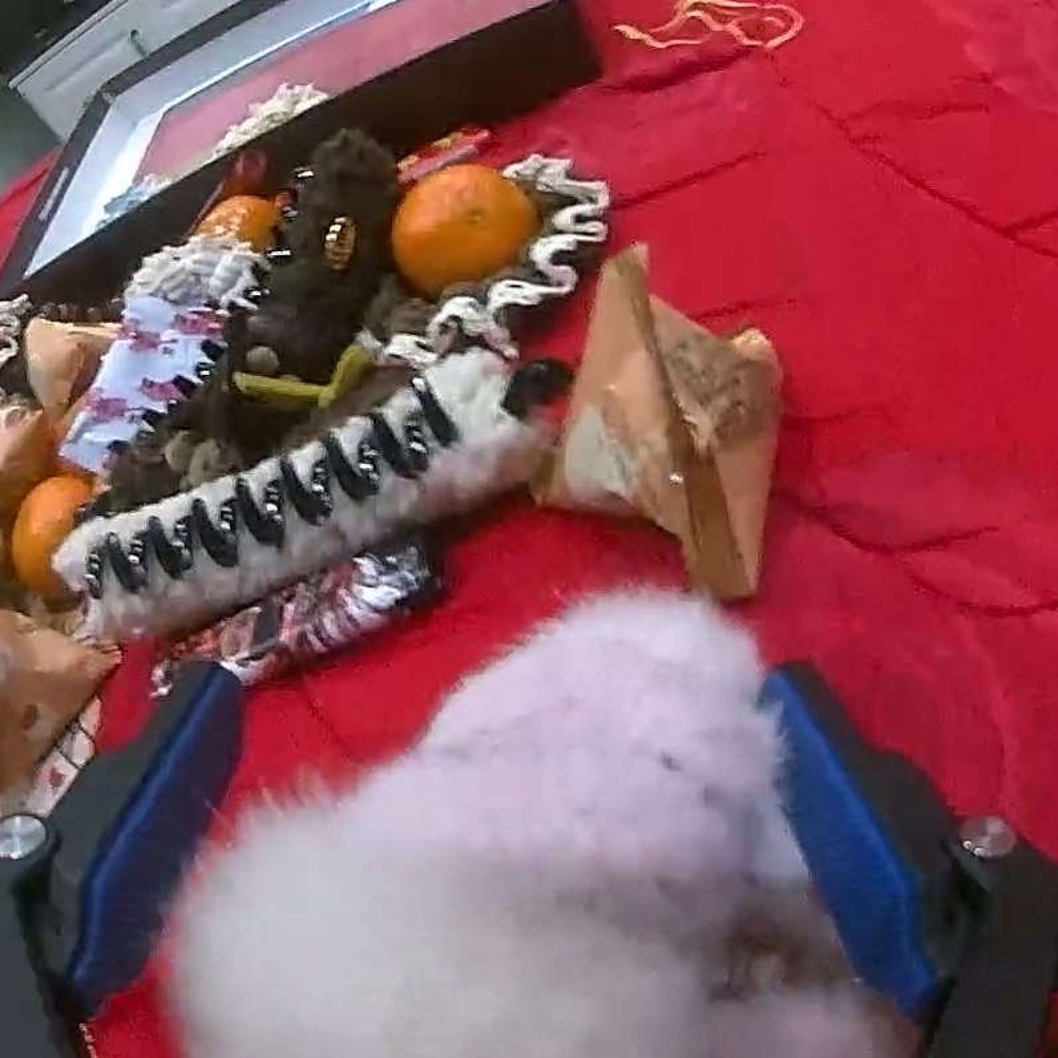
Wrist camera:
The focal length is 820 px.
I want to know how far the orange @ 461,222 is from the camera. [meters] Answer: The camera is separated from the orange @ 461,222 by 0.202 meters.
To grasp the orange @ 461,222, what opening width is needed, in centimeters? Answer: Width-wise, the orange @ 461,222 comes in at 3.8 centimeters.
